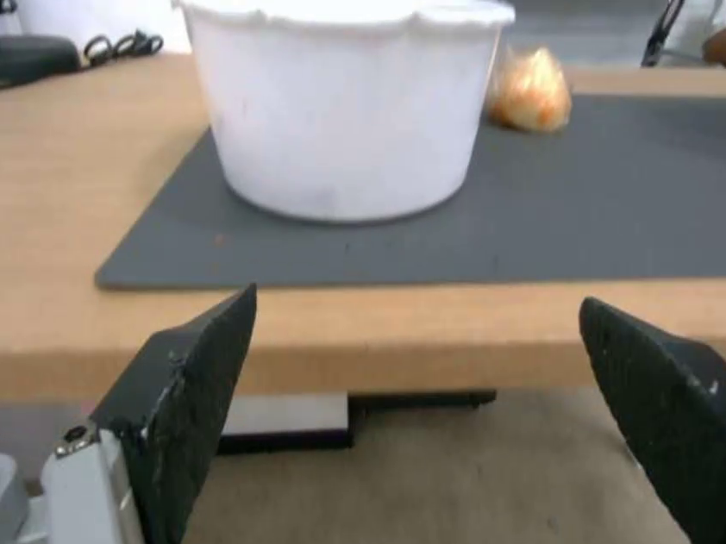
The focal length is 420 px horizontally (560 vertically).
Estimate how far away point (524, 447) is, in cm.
117.8
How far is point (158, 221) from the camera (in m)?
0.270
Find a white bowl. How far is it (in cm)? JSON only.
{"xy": [346, 104], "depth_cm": 22.9}
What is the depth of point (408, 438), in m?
1.190
